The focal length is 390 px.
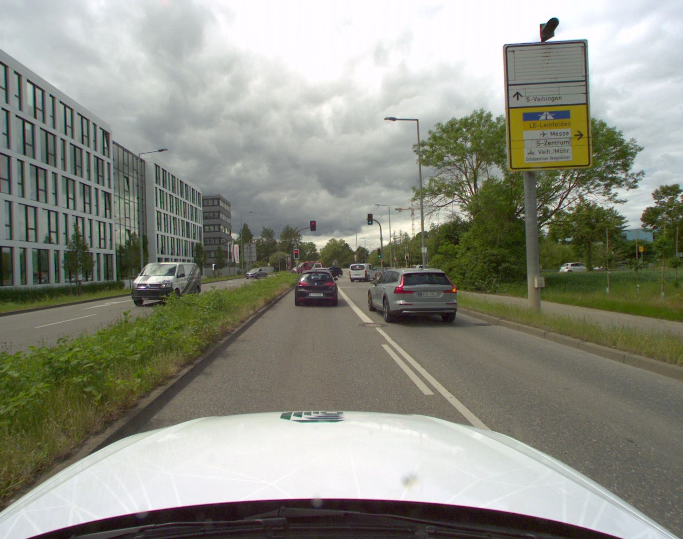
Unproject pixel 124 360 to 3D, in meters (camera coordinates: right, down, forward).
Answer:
(-2.76, 1.14, 4.66)

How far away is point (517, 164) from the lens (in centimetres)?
1111

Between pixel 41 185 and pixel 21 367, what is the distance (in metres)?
37.4

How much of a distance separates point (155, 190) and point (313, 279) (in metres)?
49.8

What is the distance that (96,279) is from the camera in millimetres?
39045

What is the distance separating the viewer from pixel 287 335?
339 inches

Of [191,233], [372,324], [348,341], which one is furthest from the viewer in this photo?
[191,233]

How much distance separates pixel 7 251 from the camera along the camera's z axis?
27.4 m

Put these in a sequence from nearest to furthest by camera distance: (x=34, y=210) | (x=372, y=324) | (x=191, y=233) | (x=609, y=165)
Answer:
(x=372, y=324) → (x=609, y=165) → (x=34, y=210) → (x=191, y=233)

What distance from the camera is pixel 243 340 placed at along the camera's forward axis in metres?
7.99

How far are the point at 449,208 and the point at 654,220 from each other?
98.5ft

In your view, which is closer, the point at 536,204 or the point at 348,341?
the point at 348,341

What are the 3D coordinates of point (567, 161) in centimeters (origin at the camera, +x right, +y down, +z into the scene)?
(613, -293, 1117)

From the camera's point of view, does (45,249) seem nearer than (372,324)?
No

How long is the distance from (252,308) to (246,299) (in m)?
1.58

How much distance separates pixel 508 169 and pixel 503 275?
17240mm

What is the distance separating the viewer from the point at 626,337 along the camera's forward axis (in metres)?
7.03

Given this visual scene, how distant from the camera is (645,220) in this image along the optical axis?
4796 centimetres

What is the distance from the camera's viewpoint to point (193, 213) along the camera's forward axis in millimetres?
73359

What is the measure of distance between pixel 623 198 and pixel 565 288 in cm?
860

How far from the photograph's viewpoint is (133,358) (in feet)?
16.1

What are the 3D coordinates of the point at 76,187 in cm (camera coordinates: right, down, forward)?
(-2645, -807, 3595)

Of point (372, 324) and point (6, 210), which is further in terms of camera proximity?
point (6, 210)
